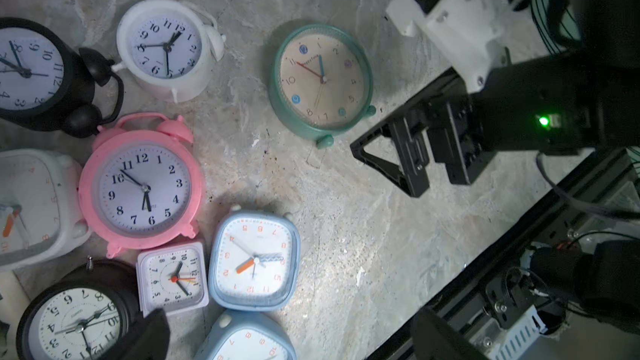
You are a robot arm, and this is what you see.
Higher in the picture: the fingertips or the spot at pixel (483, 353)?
the fingertips
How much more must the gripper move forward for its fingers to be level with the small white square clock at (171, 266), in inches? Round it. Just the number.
5
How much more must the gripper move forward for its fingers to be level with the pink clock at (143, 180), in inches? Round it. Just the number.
6
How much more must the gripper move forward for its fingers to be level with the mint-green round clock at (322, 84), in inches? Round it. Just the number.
10
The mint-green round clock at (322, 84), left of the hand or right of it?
right
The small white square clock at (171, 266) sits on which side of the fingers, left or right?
left
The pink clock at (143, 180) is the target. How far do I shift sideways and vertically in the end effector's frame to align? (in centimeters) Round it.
15 left, 3 down
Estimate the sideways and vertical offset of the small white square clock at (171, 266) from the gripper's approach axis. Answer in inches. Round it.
5 left, 4 down
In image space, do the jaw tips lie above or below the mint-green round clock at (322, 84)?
below
